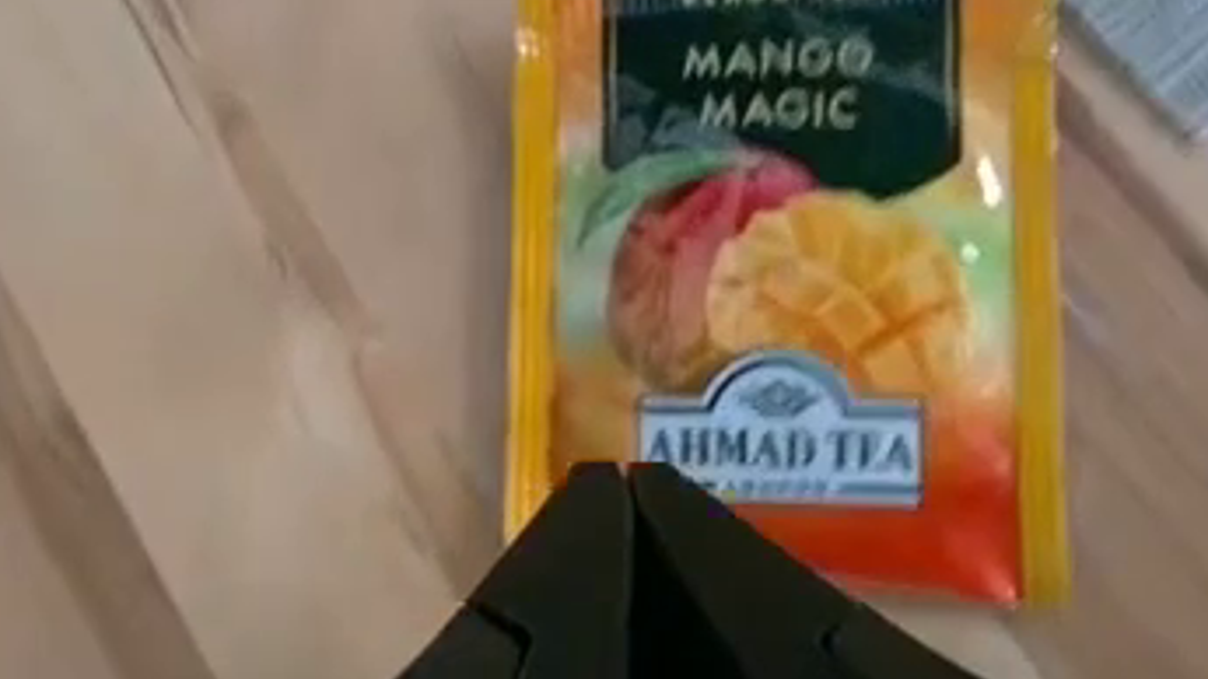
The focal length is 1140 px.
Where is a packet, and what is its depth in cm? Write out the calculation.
Position in the image: (786, 337)
Edges: (512, 281), (1055, 281)
Span in pixels = 1055 − 512 = 543 px
True span ≈ 6.3 cm
Distance = focal length × true span / span in pixels = 1140 × 6.3 / 543 = 13.2 cm
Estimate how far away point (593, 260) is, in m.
0.140
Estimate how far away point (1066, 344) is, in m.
0.134
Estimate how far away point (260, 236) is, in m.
0.159
